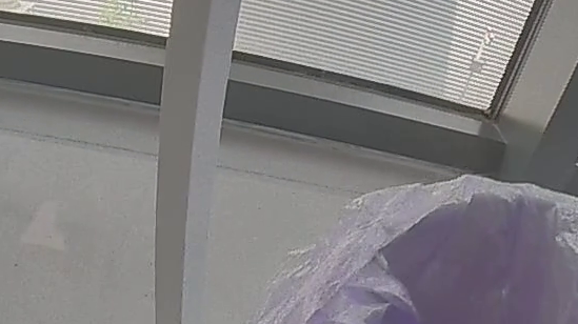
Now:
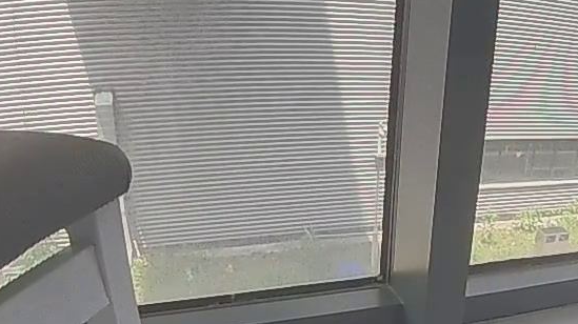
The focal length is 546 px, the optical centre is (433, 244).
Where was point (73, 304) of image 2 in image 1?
out of view
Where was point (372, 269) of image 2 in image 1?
[480, 104]
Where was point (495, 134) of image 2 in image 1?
out of view
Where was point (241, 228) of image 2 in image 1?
out of view
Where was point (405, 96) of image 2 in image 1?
out of view
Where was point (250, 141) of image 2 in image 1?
out of view
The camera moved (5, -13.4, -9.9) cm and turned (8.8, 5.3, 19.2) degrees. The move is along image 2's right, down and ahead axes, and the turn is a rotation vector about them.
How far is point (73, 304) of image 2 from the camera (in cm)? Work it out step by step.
Match in image 1: out of view, so can't triangulate
Estimated depth ≈ 26.3 cm
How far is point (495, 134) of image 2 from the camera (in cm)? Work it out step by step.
Match in image 1: out of view, so can't triangulate
Estimated depth ≈ 89.6 cm
